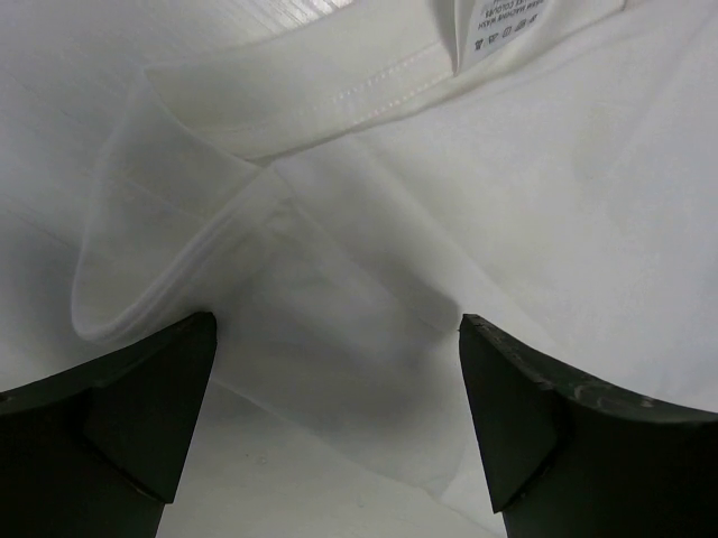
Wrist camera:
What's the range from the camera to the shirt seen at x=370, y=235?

5.8 inches

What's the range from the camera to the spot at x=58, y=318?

5.6 inches

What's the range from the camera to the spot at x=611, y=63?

5.3 inches

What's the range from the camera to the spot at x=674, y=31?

5.3 inches

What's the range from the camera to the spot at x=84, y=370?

3.7 inches

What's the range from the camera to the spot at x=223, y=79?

4.8 inches

